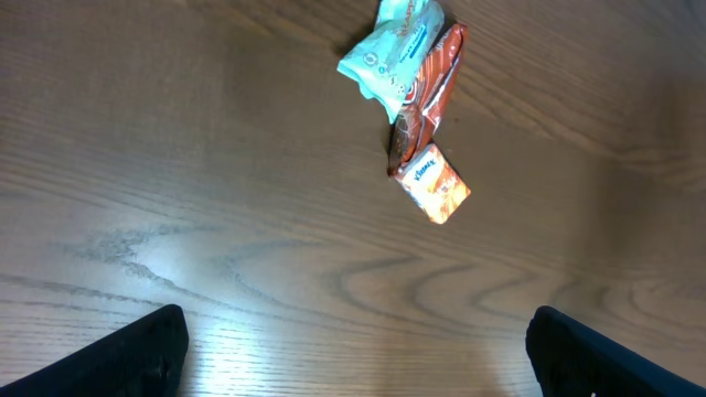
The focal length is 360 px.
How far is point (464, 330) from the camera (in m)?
0.455
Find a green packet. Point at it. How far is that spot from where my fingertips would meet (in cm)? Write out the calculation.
Where the fingertips would meet: pixel (352, 326), depth ≈ 9.5 cm
Green packet: pixel (381, 64), depth ≈ 33.2 cm
Ahead = object depth − fingertip depth = 33.2 − 9.5 = 23.7 cm
Right of the fingertips ≈ 2.5 cm
Down from the fingertips ≈ -15.9 cm
Total distance = √(ahead² + right² + down²) = √(23.7² + 2.5² + (-15.9)²) = 28.6 cm
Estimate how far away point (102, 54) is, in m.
0.285
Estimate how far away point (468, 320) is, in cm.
45.5
